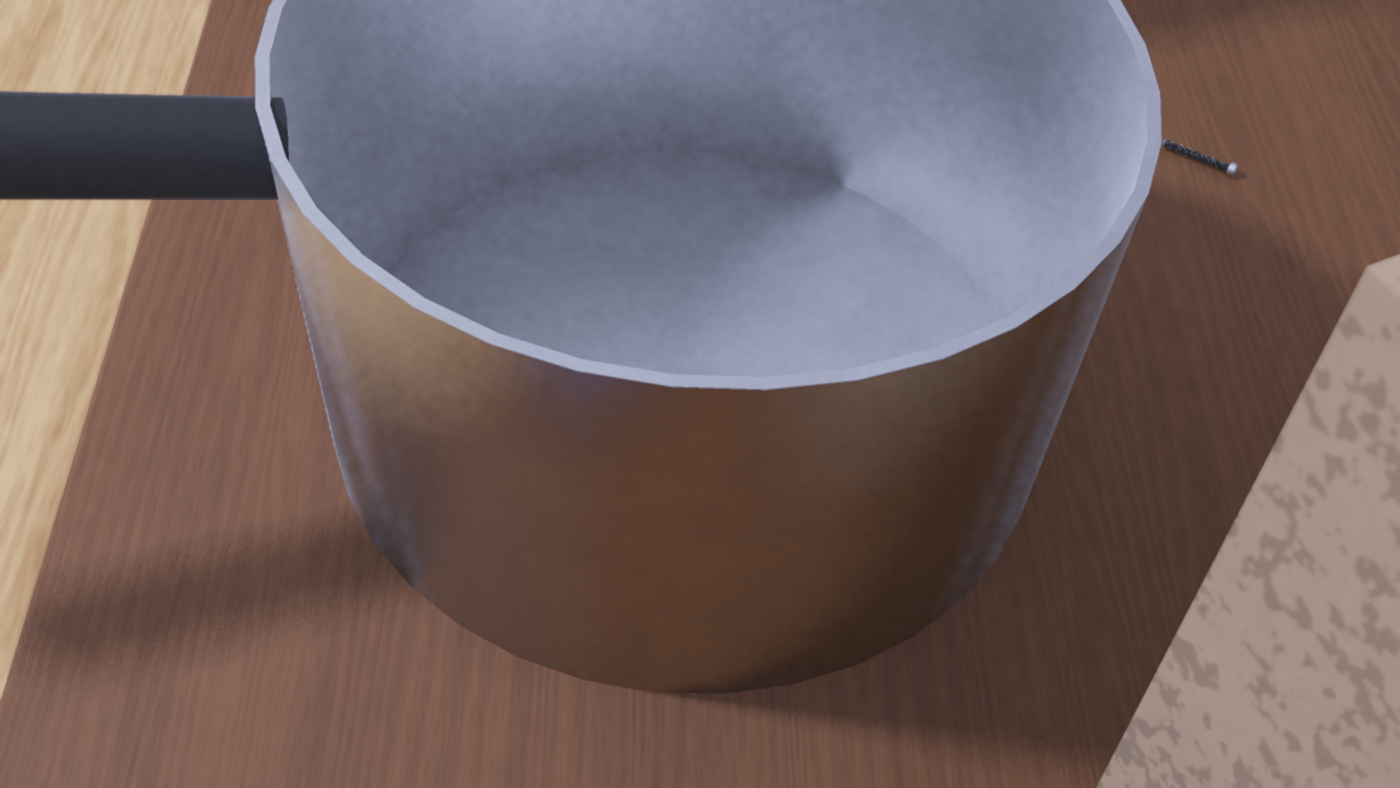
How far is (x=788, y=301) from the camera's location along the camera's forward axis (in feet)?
1.53

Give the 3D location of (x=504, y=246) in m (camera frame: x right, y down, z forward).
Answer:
(-0.057, -0.043, 0.473)

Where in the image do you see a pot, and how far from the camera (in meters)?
(671, 260), 0.473 meters

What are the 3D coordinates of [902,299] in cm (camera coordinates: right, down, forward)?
(5.9, -2.7, 46.8)

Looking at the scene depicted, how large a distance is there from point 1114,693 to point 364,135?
0.24 m

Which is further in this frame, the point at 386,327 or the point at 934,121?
the point at 934,121

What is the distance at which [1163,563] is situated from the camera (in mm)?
417

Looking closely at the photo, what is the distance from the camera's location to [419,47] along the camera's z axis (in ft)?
1.42

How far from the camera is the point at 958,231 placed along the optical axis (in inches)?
18.64

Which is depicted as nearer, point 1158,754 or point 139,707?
point 1158,754

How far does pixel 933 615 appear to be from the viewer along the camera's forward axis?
0.40 metres

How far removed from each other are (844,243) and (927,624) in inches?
5.19

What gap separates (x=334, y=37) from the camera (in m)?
0.39

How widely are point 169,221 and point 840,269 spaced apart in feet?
0.65

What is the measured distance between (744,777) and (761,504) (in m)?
0.08

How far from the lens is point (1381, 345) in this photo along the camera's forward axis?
0.571ft

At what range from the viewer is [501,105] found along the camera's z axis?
0.47m

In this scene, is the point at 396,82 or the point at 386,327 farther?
the point at 396,82
